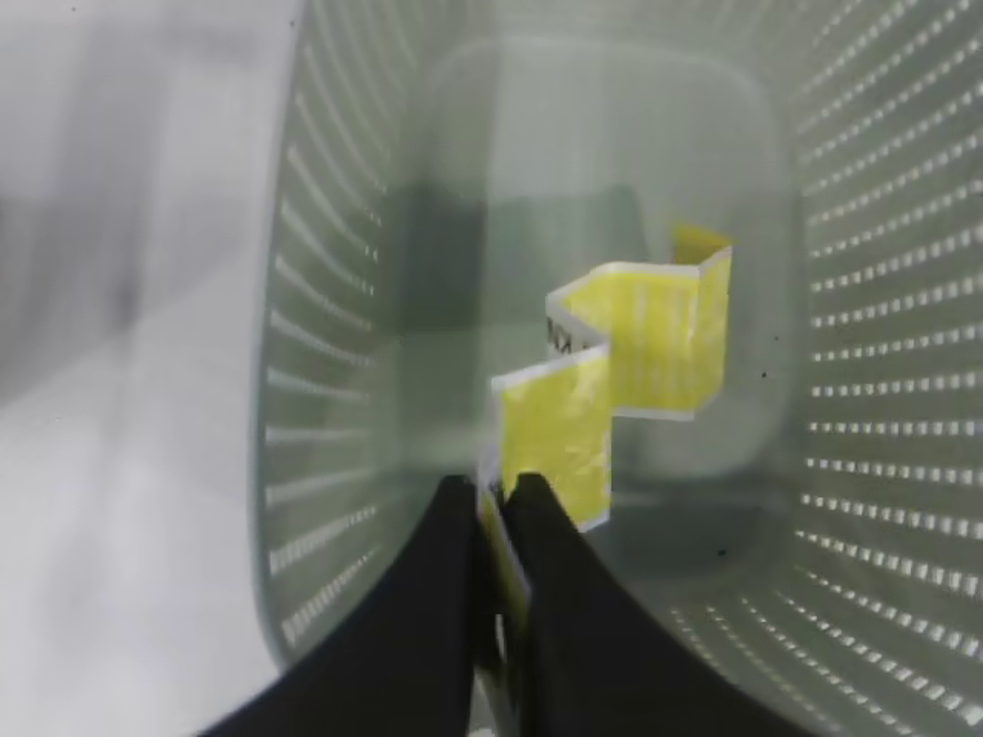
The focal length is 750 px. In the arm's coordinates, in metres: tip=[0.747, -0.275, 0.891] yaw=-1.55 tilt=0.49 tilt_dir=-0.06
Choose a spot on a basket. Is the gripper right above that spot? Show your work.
Basket: pixel (860, 306)
Where the gripper would land: (465, 449)
Error right in the picture ~ 0.124 m
Error up in the picture ~ 0.043 m
Picture right, in the arm's axes = (cos(yaw), sin(yaw)) = (cos(-1.55), sin(-1.55)) = (0.021, -1.000)
Picture up, in the arm's axes = (-sin(yaw), cos(yaw)) = (1.000, 0.021)
Move = error right * picture right + error up * picture up = 0.124 * (0.021, -1.000) + 0.043 * (1.000, 0.021) = (0.046, -0.123) m
Goal = tip + move = (0.747, -0.275) + (0.046, -0.123) = (0.793, -0.398) m
Length of the move = sqrt(0.046**2 + (-0.123)**2) = 0.131 m
Lined up (within 0.02 m)? 0.131 >= 0.02, so no
